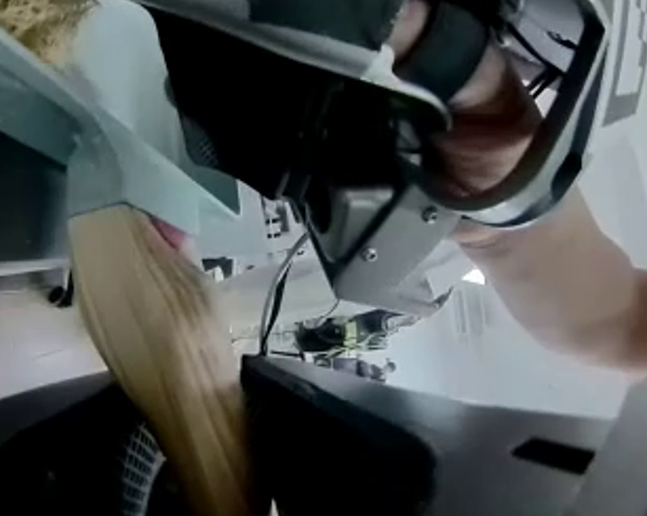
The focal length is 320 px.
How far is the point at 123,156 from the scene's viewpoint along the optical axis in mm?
51

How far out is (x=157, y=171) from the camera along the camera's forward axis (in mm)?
60

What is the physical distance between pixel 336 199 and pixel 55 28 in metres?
0.11

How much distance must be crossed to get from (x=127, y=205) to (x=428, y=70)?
8.7cm

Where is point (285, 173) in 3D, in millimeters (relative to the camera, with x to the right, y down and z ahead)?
(-13, -31, 115)

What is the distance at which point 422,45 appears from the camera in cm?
8.0

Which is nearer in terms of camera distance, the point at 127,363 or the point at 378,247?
the point at 127,363

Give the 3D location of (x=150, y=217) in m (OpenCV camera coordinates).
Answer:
(-0.033, -0.007, 0.056)

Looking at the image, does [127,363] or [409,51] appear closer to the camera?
[127,363]

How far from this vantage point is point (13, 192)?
0.172 feet

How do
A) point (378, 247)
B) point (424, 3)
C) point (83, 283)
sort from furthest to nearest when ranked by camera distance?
point (378, 247), point (424, 3), point (83, 283)

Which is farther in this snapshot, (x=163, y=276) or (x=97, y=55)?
(x=97, y=55)

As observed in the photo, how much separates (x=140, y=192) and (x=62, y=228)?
4.1cm

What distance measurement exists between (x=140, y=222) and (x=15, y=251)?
40 millimetres

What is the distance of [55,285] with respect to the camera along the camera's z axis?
29.58 inches

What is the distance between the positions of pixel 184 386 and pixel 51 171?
0.07m

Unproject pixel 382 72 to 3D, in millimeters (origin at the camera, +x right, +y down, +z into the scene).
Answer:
(16, -43, 72)

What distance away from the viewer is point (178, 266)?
5.7 cm

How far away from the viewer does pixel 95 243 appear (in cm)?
4.9

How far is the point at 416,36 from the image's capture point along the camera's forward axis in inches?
3.10

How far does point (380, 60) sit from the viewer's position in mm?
68

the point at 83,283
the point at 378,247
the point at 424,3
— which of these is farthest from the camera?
the point at 378,247
